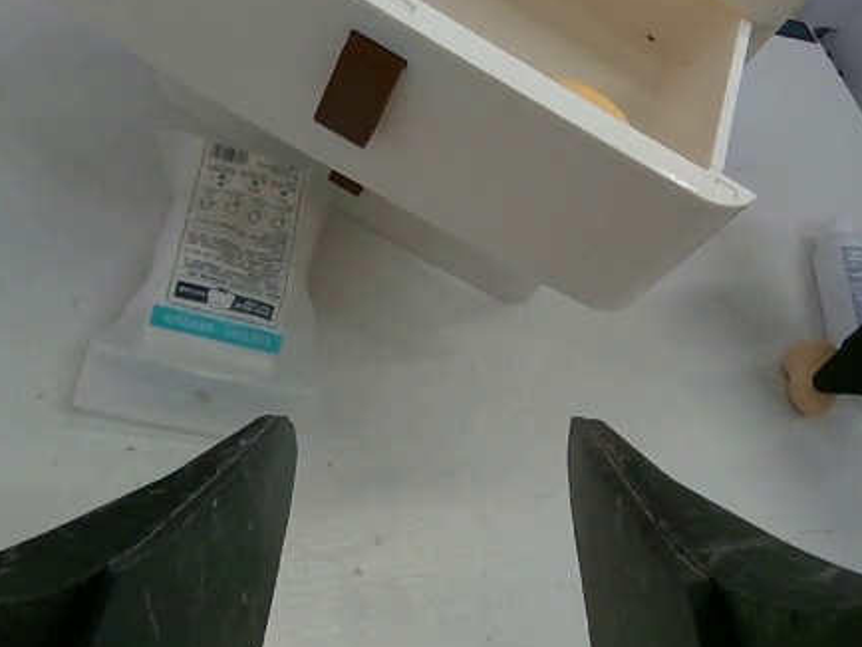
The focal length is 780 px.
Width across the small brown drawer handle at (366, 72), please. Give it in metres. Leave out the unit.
0.019

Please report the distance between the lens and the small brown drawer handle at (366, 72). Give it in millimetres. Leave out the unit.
250

